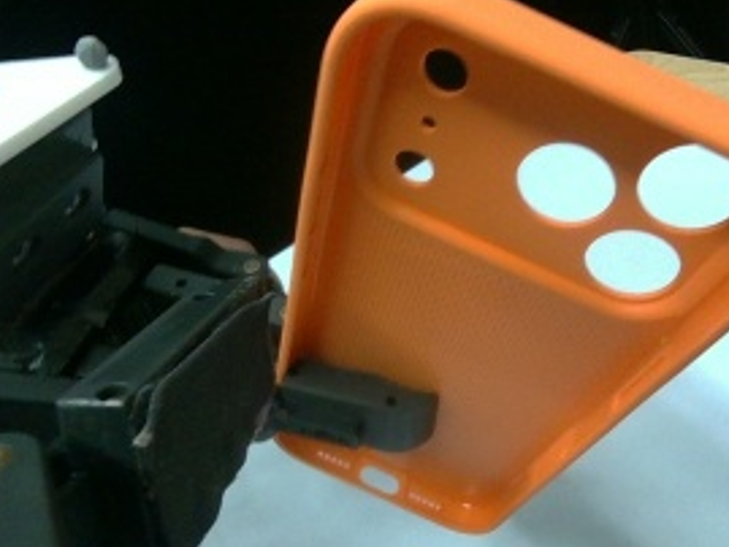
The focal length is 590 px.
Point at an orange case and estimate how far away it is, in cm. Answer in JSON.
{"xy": [448, 299], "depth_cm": 12.9}
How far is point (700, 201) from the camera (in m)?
0.38
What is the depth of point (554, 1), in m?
1.35
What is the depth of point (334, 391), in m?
0.15
